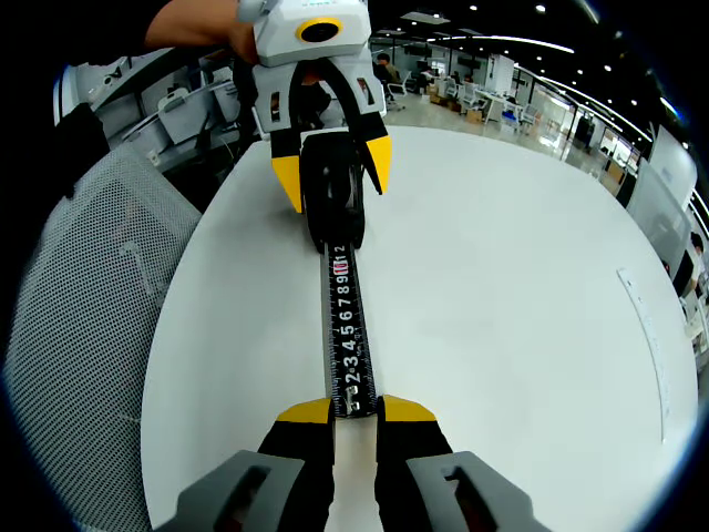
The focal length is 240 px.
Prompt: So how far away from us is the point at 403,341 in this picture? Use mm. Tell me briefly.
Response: 148mm.

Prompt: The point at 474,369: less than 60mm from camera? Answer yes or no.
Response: No.

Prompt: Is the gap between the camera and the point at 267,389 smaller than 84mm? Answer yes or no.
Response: No.

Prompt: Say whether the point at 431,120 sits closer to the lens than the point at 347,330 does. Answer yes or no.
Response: No.

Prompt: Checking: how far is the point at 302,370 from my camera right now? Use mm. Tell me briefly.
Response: Depth: 139mm.

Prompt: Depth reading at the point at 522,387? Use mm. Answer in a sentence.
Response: I'd estimate 122mm.

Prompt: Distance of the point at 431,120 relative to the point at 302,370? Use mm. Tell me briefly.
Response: Looks like 3836mm.

